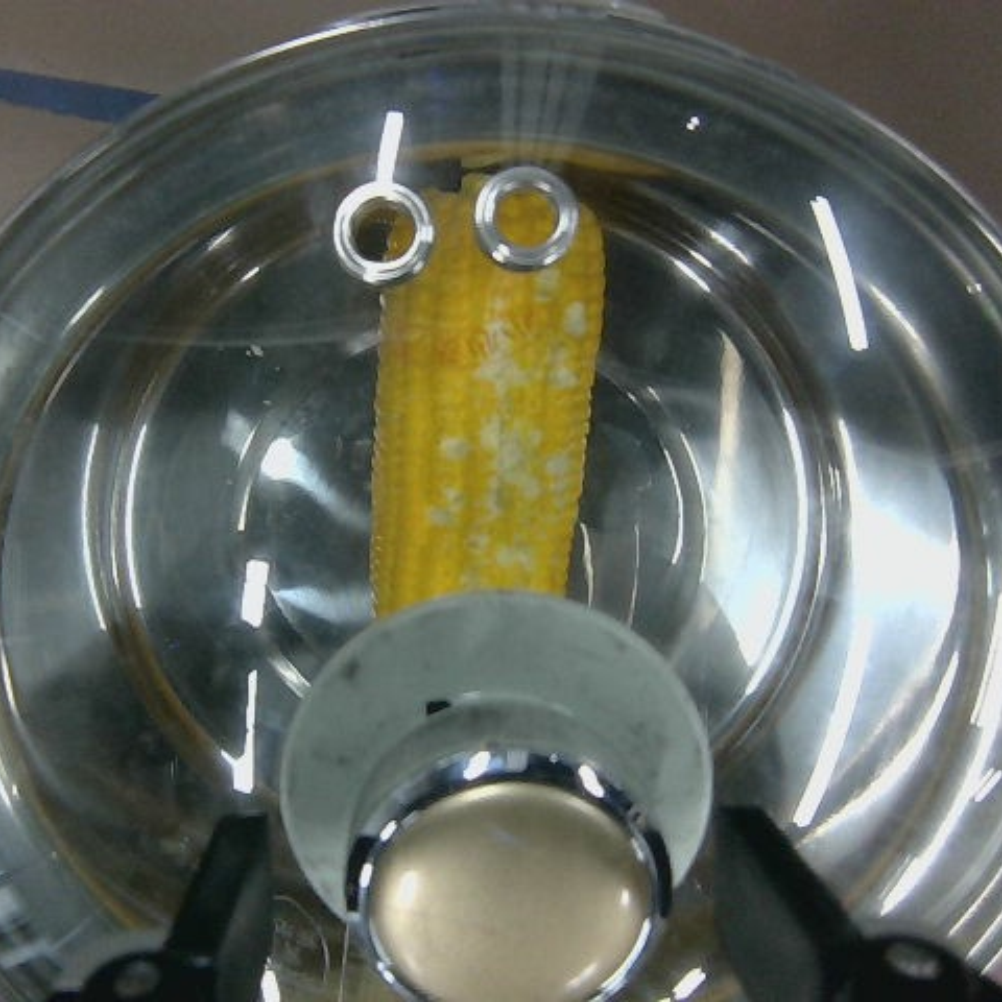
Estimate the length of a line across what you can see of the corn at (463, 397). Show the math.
Physical span ~ 5.0 cm
Edges: (376, 392), (589, 406)
Span in pixels = sqrt((589 - 376)**2 + (406 - 392)**2) = 213 px
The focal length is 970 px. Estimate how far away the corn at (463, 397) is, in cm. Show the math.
Depth = focal length * physical span / span in pixels = 970 * 5.0 / 213 = 22.8 cm
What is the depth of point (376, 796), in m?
0.137
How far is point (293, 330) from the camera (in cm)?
25.5
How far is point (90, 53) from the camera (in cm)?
28.0
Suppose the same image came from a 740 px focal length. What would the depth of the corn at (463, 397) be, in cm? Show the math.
Depth = focal length * physical span / span in pixels = 740 * 5.0 / 213 = 17.4 cm
